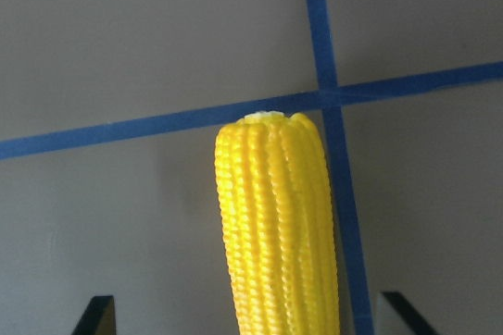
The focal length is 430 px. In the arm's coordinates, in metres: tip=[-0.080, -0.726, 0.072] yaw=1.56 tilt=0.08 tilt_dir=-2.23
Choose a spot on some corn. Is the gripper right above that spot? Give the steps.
Corn: pixel (273, 185)
Going straight down, the gripper lands at: (241, 275)
Gap right in the image ~ 0.014 m
Gap up in the image ~ 0.042 m
Image right, in the arm's axes = (cos(yaw), sin(yaw)) = (cos(1.56), sin(1.56)) = (0.011, 1.000)
Image up, in the arm's axes = (-sin(yaw), cos(yaw)) = (-1.000, 0.011)
Move = gap right * image right + gap up * image up = 0.014 * (0.011, 1.000) + 0.042 * (-1.000, 0.011) = (-0.042, 0.014) m
Goal = tip + move = (-0.080, -0.726) + (-0.042, 0.014) = (-0.122, -0.712) m
Length of the move = sqrt((-0.042)**2 + 0.014**2) = 0.044 m
Lined up (within 0.02 m)? 0.044 >= 0.02, so no
